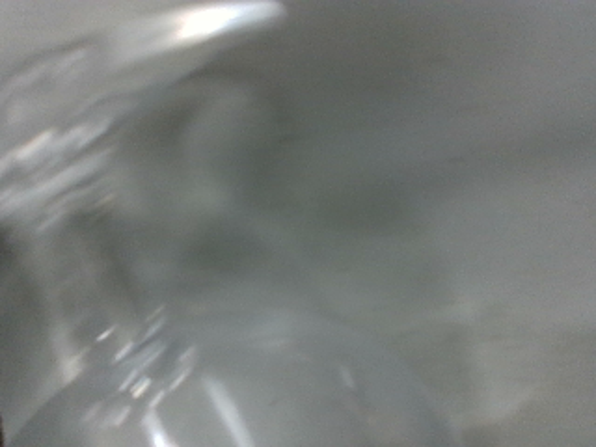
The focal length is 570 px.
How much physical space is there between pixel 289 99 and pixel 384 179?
2.2 centimetres

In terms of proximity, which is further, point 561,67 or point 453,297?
point 453,297

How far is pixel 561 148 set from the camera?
95 millimetres

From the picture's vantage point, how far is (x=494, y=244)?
10.5cm

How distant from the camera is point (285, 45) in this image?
97 mm

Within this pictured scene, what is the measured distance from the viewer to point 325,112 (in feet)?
0.331

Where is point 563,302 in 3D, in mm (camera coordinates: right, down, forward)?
(48, 15, 107)

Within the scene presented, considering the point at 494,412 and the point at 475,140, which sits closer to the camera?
the point at 475,140

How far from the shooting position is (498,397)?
119 mm

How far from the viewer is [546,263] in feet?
0.342

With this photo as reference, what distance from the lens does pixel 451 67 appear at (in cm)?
9.3

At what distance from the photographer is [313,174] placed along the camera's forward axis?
0.348 ft

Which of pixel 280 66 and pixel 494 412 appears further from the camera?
pixel 494 412

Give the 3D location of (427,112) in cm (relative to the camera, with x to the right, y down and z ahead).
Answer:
(2.0, -1.9, 9.7)

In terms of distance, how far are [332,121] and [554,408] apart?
7.4cm

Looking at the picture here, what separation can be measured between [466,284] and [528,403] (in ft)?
0.101

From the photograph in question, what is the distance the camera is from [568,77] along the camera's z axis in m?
0.090

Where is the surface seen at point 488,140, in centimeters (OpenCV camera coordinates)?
(3.1, -1.4, 9.7)

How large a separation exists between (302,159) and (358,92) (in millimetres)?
16

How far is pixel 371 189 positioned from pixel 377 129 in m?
0.011
